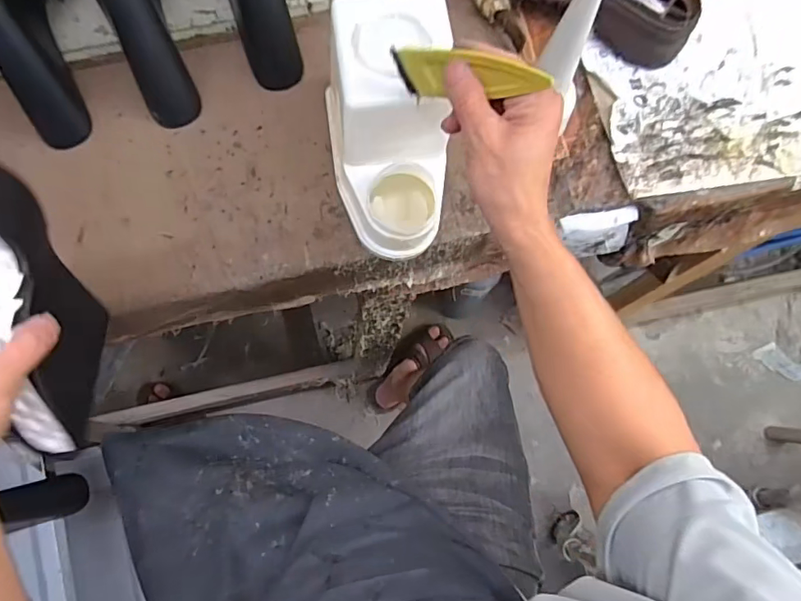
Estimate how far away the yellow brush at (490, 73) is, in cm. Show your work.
Edges: (397, 70), (552, 80)
Real size across the view ~ 10.8 cm
Size in the image = sqrt((552 - 397)**2 + (80 - 70)**2) = 155 px
Focal length ~ 490 px
Depth = focal length * real size / size in the image = 490 * 10.8 / 155 = 34.1 cm
